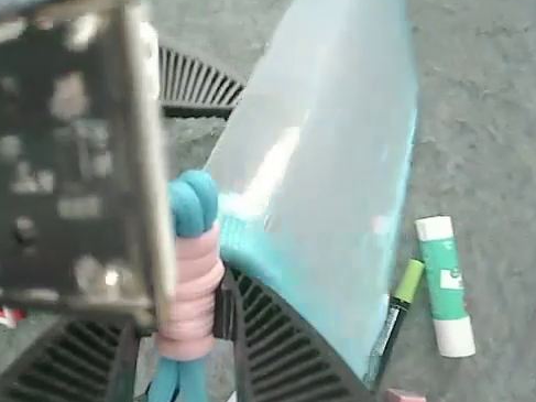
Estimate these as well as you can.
(1) How long does the green glue stick at column 435, row 230 measure from end to end? Use a full sentence.
Solution: The true length of the green glue stick at column 435, row 230, not its pixel size, is 81 mm.
